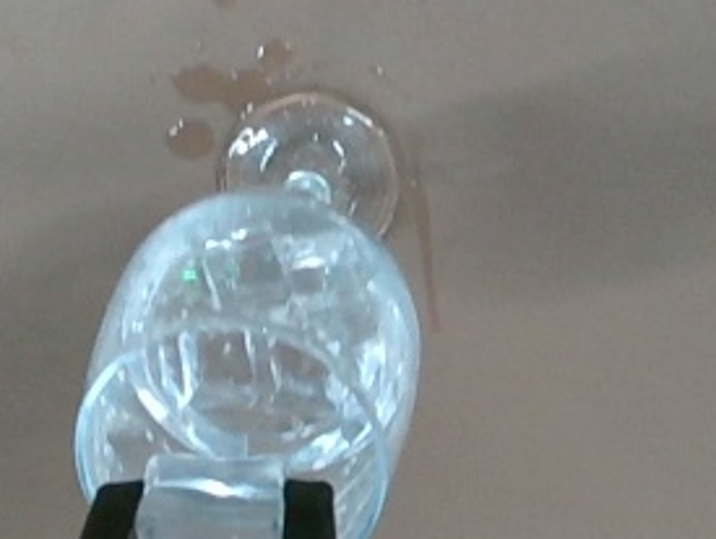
What is the true 3D distance from pixel (436, 261) to pixel (490, 243)?
Answer: 0.9 in
Could you estimate how far pixel (199, 519) is from the camera?
Answer: 6.0 in
So how far away from us is pixel (480, 251) in this picture?
Answer: 15.3 in
What's the distance to pixel (371, 423) from the camera position?
Answer: 7.4 in
Please tell me the depth of pixel (490, 243) as seen from the camera.
Answer: 15.3 in
What's the z-distance of pixel (298, 162) from the camera?
Answer: 14.8 in
Along the viewing direction, how far away is pixel (436, 261)?
Answer: 15.4 in
Give me the range from the camera to pixel (180, 139).
Answer: 14.9 in
